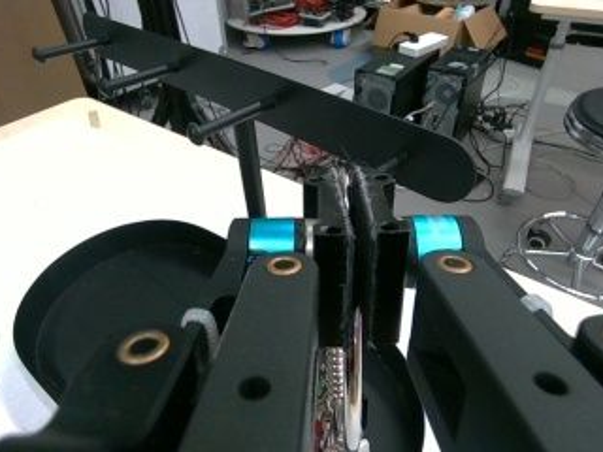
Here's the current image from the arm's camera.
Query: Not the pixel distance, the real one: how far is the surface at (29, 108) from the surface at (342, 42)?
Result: It's about 1849 mm.
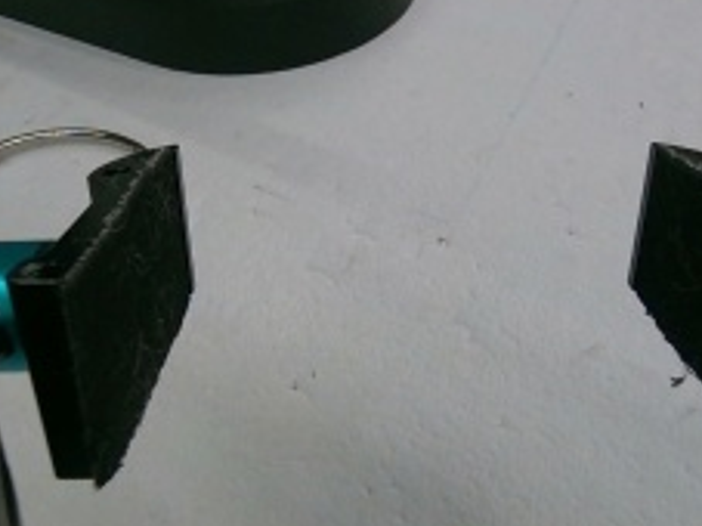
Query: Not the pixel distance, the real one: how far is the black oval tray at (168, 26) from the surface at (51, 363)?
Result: It's about 204 mm.
